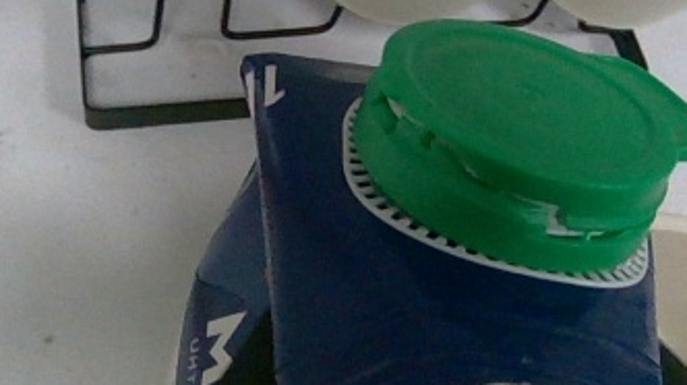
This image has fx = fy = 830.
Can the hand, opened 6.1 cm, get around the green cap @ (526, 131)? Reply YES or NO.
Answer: YES
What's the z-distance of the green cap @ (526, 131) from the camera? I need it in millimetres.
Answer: about 73 mm
